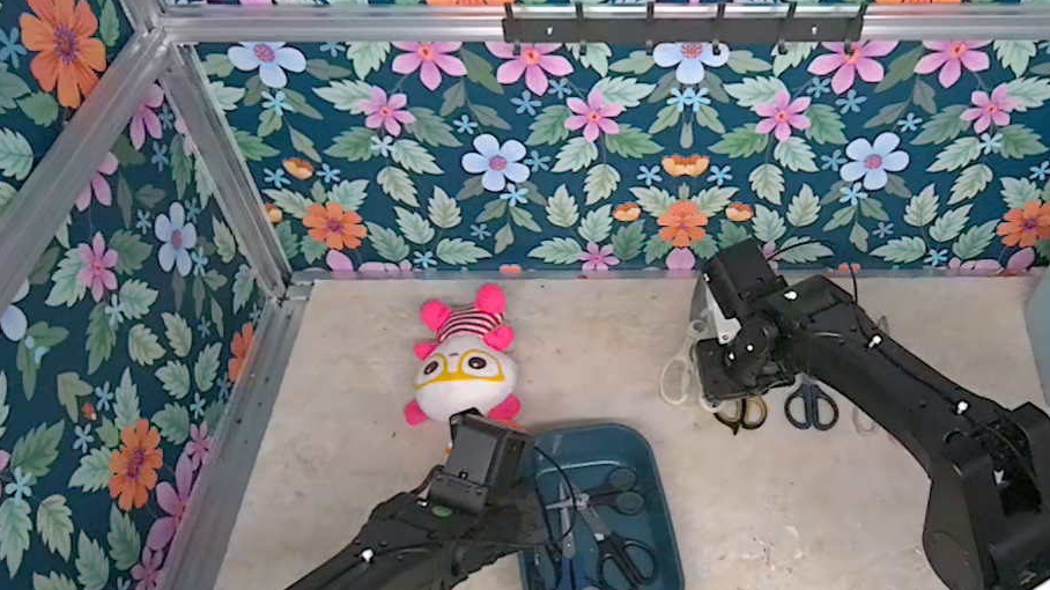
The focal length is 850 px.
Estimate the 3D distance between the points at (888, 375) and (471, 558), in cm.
35.5
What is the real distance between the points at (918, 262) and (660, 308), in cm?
39.6
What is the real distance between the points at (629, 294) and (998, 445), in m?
0.666
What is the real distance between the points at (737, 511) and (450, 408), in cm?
36.4
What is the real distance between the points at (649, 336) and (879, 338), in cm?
49.6
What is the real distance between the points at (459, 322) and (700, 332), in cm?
31.2
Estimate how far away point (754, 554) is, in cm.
95.7
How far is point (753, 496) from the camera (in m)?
1.003
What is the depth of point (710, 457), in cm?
103.2
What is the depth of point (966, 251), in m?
1.242
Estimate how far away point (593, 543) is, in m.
0.954
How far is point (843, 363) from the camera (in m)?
0.701
